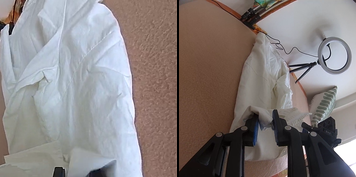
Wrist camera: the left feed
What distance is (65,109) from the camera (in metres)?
0.182

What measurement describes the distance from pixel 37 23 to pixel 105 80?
0.565 feet

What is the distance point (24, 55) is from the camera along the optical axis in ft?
0.965

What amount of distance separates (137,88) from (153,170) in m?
0.062

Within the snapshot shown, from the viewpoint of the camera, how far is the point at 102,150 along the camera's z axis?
13.1 centimetres

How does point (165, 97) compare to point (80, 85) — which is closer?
point (165, 97)

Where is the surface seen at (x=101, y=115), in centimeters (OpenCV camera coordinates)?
(1.0, 2.0, 14.5)

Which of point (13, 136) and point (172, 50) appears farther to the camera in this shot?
point (13, 136)

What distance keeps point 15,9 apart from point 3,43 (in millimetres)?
176

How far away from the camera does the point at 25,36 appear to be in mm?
299

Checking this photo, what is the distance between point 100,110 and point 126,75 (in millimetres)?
33

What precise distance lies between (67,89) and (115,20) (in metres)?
0.080

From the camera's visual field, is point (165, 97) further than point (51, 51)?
No

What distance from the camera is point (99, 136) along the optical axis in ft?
0.454

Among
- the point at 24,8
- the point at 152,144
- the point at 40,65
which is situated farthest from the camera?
the point at 24,8

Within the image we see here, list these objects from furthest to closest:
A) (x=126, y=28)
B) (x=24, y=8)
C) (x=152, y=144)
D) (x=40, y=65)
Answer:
(x=24, y=8), (x=40, y=65), (x=126, y=28), (x=152, y=144)

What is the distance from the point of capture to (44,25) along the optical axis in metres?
0.238

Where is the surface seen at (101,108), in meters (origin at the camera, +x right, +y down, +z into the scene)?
(0.010, 0.015, 0.147)

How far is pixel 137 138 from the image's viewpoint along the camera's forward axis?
13.6 cm

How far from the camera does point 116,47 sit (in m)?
0.159

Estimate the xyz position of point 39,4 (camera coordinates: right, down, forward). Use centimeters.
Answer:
(-7.4, -13.9, 28.8)

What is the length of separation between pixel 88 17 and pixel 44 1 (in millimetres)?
117

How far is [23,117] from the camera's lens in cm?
21.2
